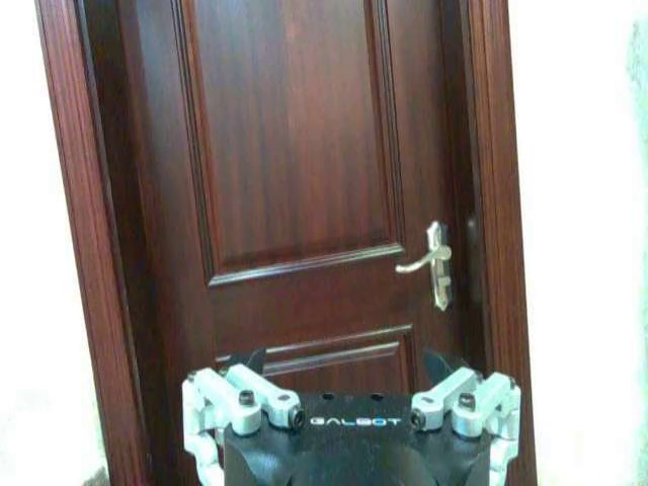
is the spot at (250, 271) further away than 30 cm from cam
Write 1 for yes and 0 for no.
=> 1
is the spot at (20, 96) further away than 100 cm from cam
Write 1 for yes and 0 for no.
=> 0
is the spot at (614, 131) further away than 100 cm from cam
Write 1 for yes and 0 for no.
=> 0
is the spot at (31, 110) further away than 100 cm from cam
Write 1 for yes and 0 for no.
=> 0
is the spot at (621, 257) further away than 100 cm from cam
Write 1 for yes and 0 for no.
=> 0
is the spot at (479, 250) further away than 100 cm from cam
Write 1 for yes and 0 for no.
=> 0
